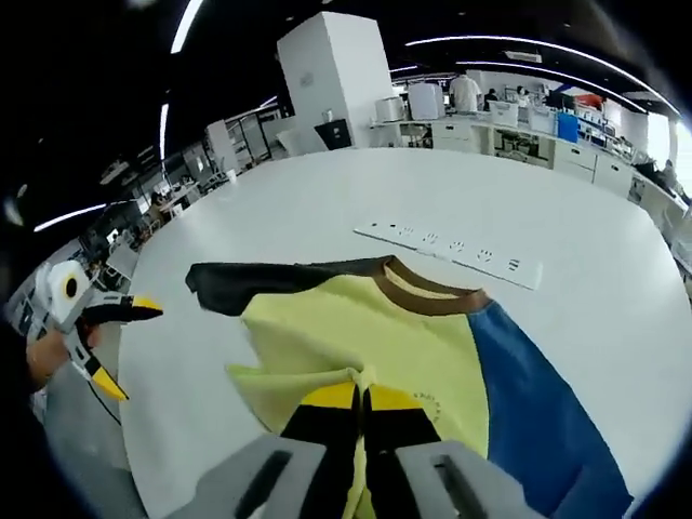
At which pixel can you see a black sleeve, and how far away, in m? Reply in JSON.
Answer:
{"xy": [270, 283], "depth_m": 0.310}

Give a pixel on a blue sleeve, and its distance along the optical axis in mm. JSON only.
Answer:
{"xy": [531, 401], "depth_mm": 124}

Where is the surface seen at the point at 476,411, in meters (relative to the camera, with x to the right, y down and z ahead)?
(0.090, 0.102, 0.133)

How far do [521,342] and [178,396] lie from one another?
400 millimetres

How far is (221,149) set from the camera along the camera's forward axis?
4.469 meters

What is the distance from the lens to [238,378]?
0.196 metres

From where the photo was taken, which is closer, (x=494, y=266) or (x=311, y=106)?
(x=494, y=266)

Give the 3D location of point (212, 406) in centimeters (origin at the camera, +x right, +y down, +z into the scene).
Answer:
(-16.3, 14.6, 18.7)

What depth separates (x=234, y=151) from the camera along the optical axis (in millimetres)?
4717

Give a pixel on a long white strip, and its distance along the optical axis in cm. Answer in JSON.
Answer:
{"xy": [449, 254], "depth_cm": 28.1}

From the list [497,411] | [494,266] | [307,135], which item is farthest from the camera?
[307,135]

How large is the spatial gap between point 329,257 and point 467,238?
20.6cm

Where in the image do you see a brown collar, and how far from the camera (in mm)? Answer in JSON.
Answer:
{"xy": [421, 297], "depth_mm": 224}

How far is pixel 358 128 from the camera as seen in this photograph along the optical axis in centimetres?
226.8

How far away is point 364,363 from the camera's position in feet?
0.630

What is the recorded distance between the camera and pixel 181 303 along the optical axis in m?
0.356

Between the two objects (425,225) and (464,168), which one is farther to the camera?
(464,168)

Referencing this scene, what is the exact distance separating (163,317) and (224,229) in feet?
1.076

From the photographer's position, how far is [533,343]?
160 millimetres

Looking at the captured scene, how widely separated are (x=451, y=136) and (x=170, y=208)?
16.543 ft

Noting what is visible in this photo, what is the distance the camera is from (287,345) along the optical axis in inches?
8.78
